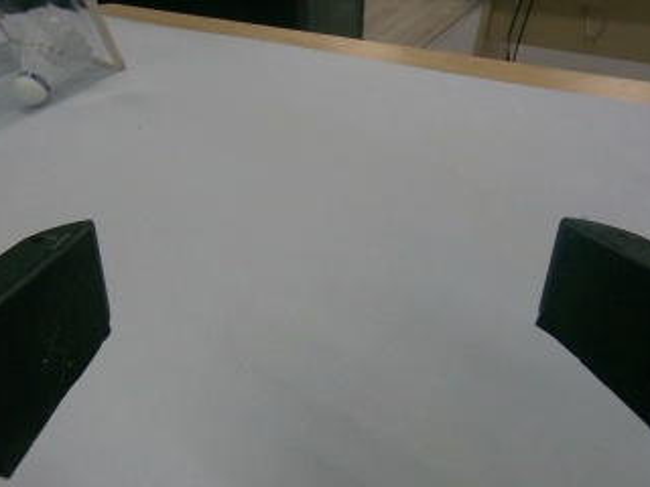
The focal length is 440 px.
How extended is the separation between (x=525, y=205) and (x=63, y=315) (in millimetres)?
252

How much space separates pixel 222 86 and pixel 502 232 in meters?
0.280

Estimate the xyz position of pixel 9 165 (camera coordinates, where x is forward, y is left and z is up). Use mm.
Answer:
(310, 235, 58)

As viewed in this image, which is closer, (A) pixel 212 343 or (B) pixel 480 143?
(A) pixel 212 343

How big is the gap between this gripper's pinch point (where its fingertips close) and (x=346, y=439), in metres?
0.085

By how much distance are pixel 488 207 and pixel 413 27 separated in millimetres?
2684

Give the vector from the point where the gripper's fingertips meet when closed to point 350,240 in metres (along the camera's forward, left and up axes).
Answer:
(0.133, -0.013, 0.008)

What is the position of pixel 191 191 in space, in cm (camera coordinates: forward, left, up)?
(28.3, 8.7, 3.4)

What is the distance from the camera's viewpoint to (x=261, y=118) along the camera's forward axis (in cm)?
35.2

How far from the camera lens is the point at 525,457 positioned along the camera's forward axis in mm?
160

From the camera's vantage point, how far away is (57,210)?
0.888 feet

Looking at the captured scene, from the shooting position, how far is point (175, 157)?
0.313 meters

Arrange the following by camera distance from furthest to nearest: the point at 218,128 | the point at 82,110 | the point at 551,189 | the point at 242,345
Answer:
the point at 82,110, the point at 218,128, the point at 551,189, the point at 242,345

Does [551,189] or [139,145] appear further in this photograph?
[139,145]

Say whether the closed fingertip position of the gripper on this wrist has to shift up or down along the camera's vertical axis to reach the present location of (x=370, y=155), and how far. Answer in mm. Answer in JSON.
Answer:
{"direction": "up", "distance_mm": 67}

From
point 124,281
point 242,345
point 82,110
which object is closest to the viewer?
point 242,345

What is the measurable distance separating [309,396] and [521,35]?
1496 millimetres

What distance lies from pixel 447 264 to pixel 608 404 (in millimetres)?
87

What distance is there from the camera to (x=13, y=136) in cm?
34.1

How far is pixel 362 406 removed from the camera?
175 mm

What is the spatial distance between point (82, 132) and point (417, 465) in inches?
13.34

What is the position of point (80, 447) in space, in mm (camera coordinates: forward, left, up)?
(163, 94, -79)

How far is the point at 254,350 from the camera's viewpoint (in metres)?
0.194

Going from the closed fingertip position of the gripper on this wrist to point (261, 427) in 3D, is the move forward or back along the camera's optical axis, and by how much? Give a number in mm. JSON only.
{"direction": "forward", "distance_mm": 56}

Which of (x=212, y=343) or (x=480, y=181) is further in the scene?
(x=480, y=181)

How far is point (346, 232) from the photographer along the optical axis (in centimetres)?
25.0

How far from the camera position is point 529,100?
36.1cm
